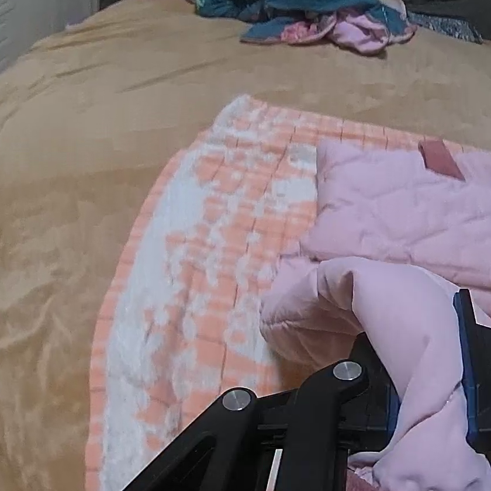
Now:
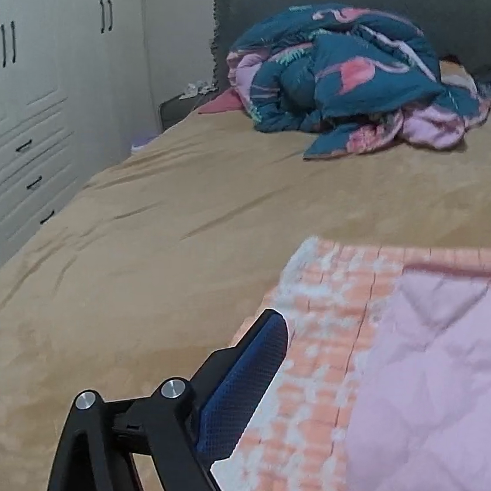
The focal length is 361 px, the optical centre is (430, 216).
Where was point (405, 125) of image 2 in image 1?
[337, 27]
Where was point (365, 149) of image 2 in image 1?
[296, 41]
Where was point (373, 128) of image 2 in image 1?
[307, 25]
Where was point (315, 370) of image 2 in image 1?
[238, 188]
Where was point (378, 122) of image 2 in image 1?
[313, 20]
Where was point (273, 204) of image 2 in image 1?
[209, 71]
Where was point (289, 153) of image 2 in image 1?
[227, 35]
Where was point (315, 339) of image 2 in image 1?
[240, 167]
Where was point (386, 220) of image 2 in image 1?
[308, 94]
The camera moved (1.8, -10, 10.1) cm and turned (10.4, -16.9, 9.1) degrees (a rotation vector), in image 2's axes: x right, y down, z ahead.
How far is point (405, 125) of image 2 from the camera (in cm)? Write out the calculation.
In image 1: (337, 27)
Lens distortion: too large to triangulate
Estimated depth: about 97.1 cm
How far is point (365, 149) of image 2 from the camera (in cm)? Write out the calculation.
In image 1: (296, 41)
Lens distortion: too large to triangulate
Estimated depth: about 93.4 cm
